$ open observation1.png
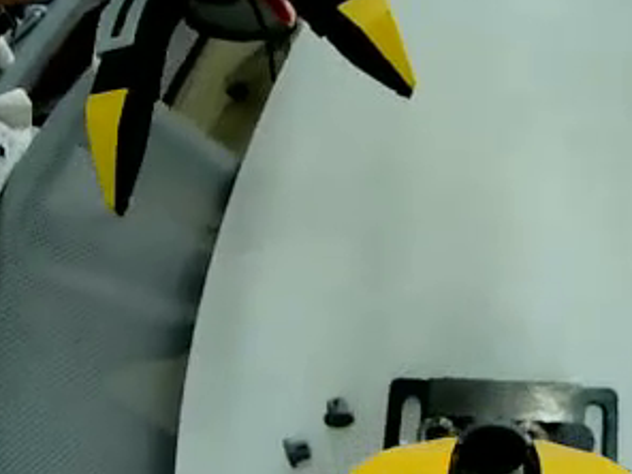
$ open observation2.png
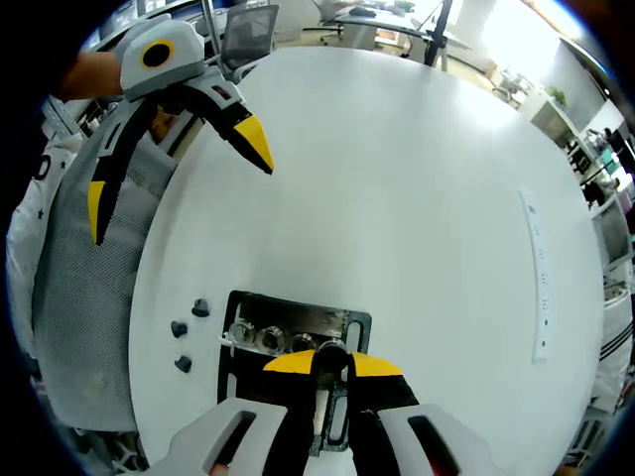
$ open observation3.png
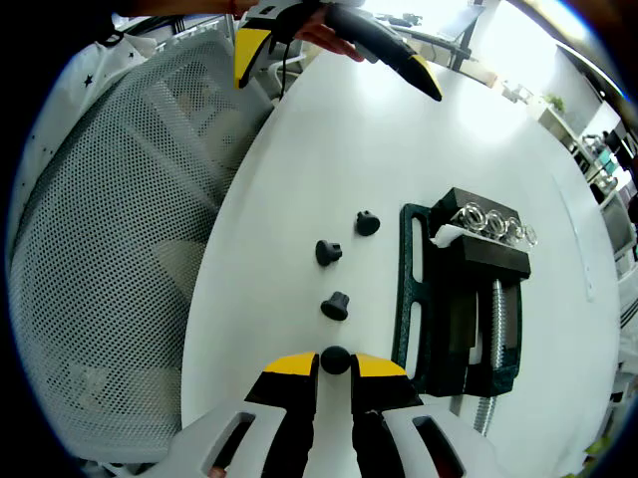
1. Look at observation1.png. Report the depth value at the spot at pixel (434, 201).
31.0 centimeters.
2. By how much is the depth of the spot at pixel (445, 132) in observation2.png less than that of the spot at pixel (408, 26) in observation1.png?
13.1 centimeters.
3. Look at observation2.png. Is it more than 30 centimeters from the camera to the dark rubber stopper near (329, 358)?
Nope.
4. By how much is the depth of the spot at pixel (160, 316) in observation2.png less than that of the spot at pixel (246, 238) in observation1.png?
17.6 centimeters.
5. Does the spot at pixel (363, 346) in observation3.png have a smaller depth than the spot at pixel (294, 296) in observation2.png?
Yep.
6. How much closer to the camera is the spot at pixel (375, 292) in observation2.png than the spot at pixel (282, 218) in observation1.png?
15.3 centimeters.
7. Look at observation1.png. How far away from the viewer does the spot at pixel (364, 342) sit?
28.4 centimeters.
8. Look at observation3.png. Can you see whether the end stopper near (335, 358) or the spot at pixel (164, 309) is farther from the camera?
The spot at pixel (164, 309).
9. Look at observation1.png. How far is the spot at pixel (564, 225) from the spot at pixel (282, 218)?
20.6 centimeters.
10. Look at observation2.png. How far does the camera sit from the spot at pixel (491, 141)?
28.5 centimeters.
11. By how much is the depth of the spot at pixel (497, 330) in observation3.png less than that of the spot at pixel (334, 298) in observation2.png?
9.2 centimeters.
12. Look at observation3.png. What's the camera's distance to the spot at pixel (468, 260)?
11.1 centimeters.
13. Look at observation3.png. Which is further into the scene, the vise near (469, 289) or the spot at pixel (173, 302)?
The spot at pixel (173, 302).
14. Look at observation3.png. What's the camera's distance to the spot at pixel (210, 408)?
10.8 centimeters.
